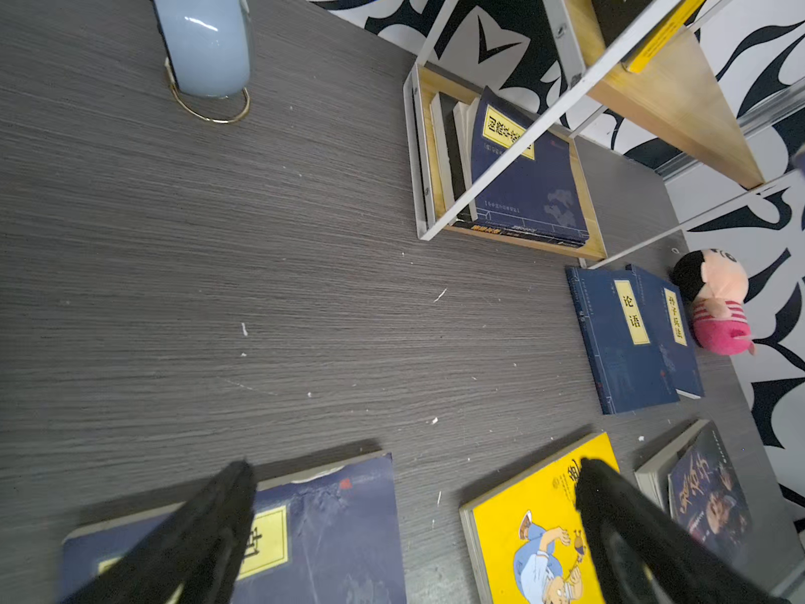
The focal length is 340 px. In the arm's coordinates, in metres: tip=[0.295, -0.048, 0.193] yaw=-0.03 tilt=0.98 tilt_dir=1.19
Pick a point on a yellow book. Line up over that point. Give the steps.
Yellow book: pixel (520, 523)
Spot straight below the gripper: (291, 467)
Offset right in the picture ≈ 0.201 m
Offset up in the picture ≈ -0.045 m
Picture right, in the arm's axes = (cos(yaw), sin(yaw)) = (cos(-0.03), sin(-0.03)) = (1.000, -0.030)
Picture up, in the arm's axes = (-sin(yaw), cos(yaw)) = (0.030, 1.000)
Move = offset right * picture right + offset up * picture up = 0.201 * (1.000, -0.030) + (-0.045) * (0.030, 1.000) = (0.200, -0.051) m
Target = tip + move = (0.295, -0.048) + (0.200, -0.051) = (0.495, -0.099) m
Distance to move = sqrt(0.200^2 + (-0.051)^2) = 0.206 m
Lined up before moving (within 0.02 m)? 0.206 >= 0.02, so no
